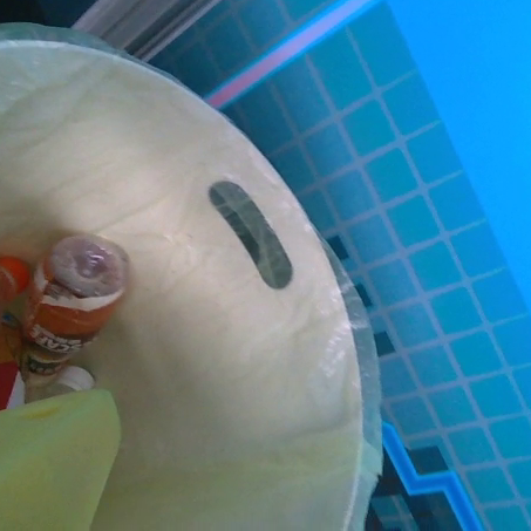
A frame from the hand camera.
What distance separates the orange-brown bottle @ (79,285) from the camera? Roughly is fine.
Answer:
31 centimetres
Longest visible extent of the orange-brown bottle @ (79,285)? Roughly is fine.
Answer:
11 centimetres
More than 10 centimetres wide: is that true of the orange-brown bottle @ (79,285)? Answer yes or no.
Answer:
no
